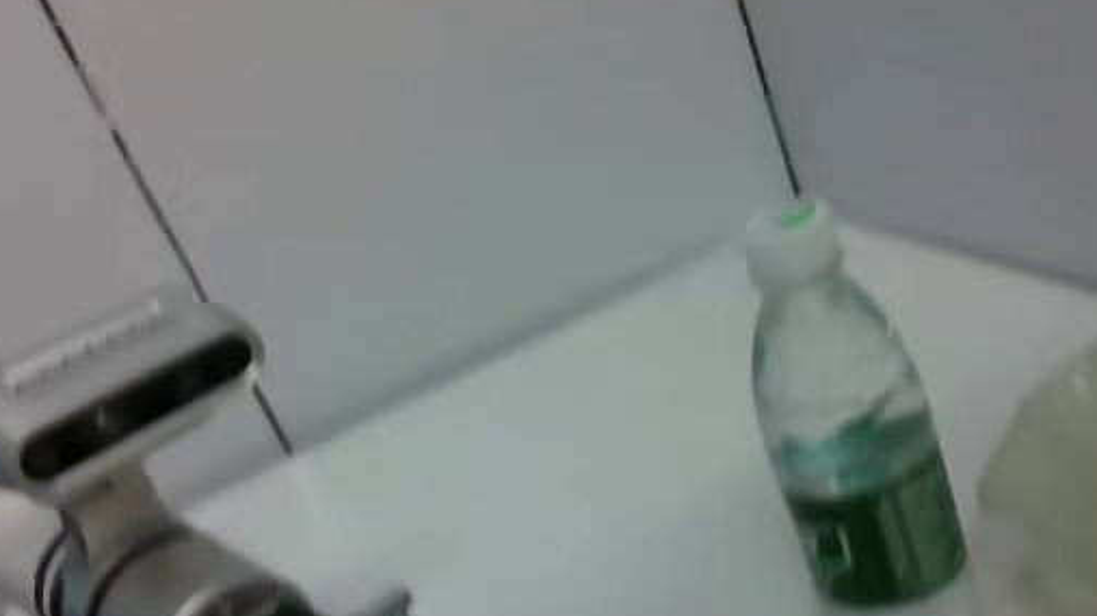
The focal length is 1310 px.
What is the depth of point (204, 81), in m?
0.786
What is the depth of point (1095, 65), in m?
0.615
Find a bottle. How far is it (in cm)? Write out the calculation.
Location: (847, 422)
Endpoints: (770, 456), (929, 411)
Size in the image = √((929 - 770)² + (456 - 411)²) = 165 px
Physical size ≈ 5.6 cm
Depth = focal length · physical size / size in the image = 1310 · 5.6 / 165 = 44.5 cm
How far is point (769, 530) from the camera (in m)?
0.602
